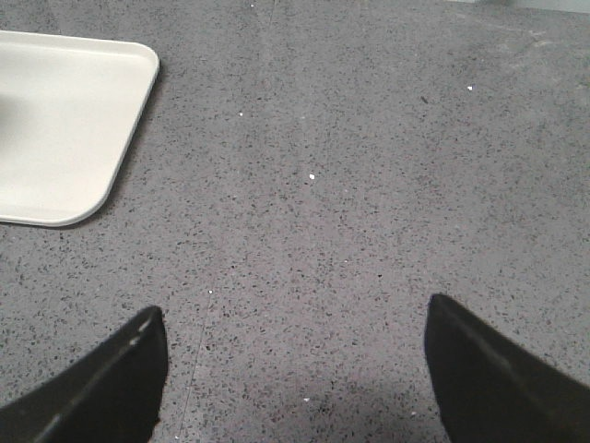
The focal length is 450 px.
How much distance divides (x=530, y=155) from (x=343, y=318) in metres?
0.238

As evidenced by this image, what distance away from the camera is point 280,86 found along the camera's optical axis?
1.475ft

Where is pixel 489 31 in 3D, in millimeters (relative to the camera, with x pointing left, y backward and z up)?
(-223, -520, 203)

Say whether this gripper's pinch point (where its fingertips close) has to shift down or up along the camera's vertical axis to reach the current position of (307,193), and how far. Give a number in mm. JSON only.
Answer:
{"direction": "up", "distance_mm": 46}

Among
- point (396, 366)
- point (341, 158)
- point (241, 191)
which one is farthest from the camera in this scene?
point (341, 158)

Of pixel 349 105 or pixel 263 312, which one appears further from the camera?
pixel 349 105

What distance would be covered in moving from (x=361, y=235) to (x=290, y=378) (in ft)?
0.396

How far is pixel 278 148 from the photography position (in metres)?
0.401

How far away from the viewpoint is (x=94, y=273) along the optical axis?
323mm

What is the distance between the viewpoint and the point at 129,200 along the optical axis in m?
0.361

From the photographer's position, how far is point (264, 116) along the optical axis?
0.424m

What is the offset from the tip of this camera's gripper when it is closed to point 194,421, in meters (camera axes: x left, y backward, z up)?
(0.060, -0.154, -0.092)

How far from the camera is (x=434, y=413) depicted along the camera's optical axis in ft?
0.914

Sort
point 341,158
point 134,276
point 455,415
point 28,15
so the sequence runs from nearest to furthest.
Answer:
point 455,415 → point 134,276 → point 341,158 → point 28,15

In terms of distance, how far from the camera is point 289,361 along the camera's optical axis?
0.961 ft

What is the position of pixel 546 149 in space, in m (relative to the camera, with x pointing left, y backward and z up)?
(-0.230, -0.415, 0.056)

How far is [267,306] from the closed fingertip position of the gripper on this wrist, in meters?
0.201

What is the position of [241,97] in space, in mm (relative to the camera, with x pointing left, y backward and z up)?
(49, -438, 109)

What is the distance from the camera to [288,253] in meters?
0.339

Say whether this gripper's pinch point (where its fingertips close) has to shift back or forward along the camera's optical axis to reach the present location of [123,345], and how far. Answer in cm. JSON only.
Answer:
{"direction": "back", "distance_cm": 2.5}

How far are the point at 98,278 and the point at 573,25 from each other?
1.893 ft

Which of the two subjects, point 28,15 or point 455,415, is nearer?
point 455,415

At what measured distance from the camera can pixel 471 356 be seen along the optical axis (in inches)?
3.51

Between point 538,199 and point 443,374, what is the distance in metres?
0.327

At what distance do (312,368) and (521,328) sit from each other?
14.7 centimetres

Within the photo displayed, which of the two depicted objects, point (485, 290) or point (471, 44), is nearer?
point (485, 290)

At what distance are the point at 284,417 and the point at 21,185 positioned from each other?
27.0 cm
